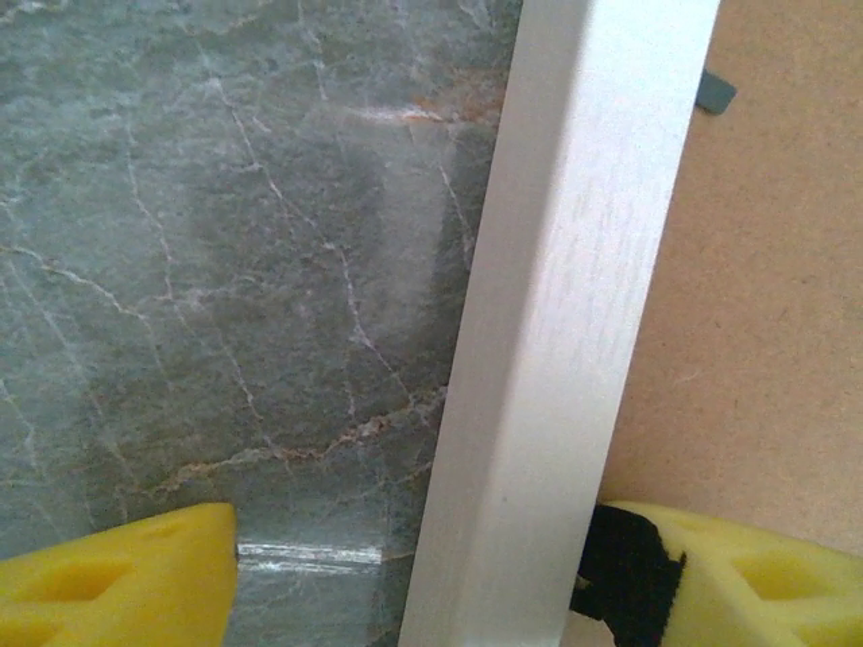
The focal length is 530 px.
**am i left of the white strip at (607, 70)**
yes

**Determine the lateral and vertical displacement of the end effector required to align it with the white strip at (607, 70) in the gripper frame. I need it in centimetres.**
2.2 to the right; 7.2 up

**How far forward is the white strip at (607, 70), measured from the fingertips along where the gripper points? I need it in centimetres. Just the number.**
0.7

